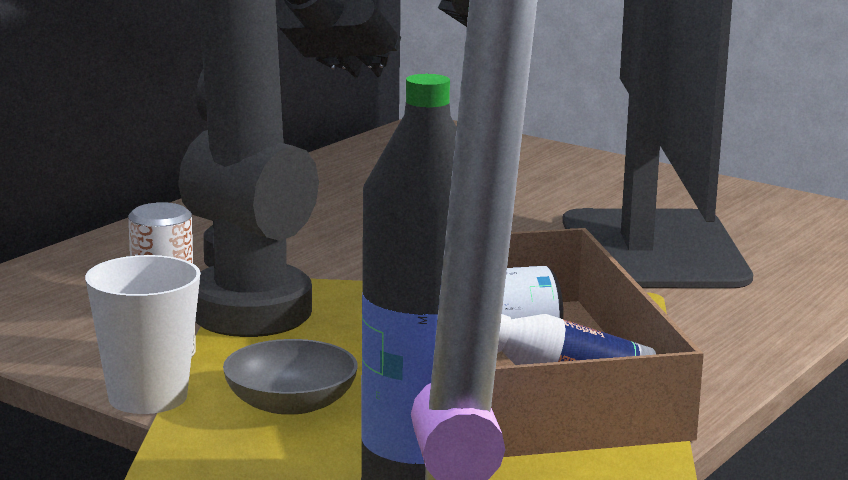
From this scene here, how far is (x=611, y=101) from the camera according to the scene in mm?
4408

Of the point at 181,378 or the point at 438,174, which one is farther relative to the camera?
the point at 181,378

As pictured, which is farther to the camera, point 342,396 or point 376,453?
point 342,396

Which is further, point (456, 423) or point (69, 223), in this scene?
point (69, 223)

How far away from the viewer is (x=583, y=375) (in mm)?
1302

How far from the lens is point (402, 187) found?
115.1cm

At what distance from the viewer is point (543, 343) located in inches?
52.90

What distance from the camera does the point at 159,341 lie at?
4.414 ft

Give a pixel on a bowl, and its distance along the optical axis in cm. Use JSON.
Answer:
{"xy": [290, 375], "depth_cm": 143.0}

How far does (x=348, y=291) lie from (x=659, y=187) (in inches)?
19.45

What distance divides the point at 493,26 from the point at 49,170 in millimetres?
872

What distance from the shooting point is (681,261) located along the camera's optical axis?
1.708 metres

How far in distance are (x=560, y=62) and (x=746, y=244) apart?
2.669 meters

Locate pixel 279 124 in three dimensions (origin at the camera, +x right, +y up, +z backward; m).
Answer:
(-0.128, 0.102, -1.499)

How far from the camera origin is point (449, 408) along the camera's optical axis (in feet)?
3.638

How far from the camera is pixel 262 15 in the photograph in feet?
4.750

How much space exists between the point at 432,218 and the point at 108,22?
2.530 feet

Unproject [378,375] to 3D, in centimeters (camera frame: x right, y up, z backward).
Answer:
(-3.2, -9.6, -120.2)
